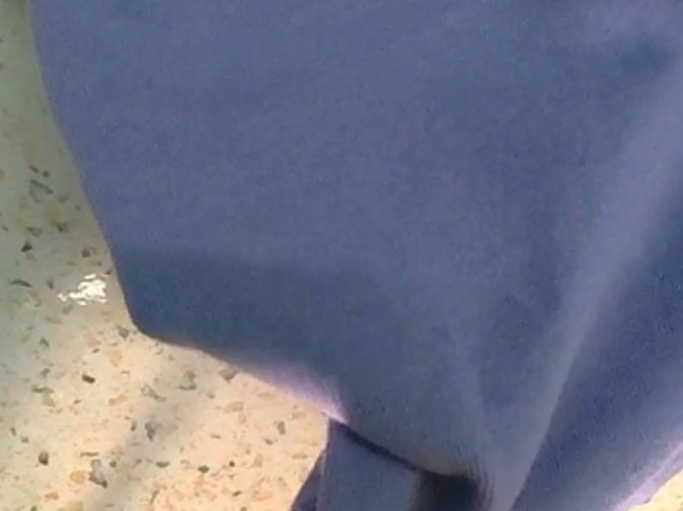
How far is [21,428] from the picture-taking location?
136 millimetres

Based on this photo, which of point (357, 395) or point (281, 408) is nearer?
point (357, 395)

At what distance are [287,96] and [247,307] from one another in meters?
0.032

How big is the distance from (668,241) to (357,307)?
0.057m

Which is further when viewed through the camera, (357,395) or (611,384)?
(611,384)

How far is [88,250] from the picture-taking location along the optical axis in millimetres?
128

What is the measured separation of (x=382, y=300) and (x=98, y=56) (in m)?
0.054

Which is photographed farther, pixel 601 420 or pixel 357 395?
pixel 601 420

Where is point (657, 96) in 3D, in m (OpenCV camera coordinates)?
(0.050, -0.025, 0.119)

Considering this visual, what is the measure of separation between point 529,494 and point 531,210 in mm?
50

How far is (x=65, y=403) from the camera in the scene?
136 mm

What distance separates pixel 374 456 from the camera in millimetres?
94

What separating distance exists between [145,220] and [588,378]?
7.8 cm

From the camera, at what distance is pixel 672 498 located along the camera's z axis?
0.161 meters

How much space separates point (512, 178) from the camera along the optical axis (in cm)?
11.7

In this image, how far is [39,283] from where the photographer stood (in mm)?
128

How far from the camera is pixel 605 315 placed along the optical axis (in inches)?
4.93

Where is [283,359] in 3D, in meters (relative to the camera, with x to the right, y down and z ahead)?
(-0.009, 0.016, 0.112)

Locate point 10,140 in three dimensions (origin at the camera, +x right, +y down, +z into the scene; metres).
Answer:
(-0.053, -0.018, 0.121)

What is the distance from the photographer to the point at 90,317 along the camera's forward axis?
13.2cm

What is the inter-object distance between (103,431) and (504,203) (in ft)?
0.277
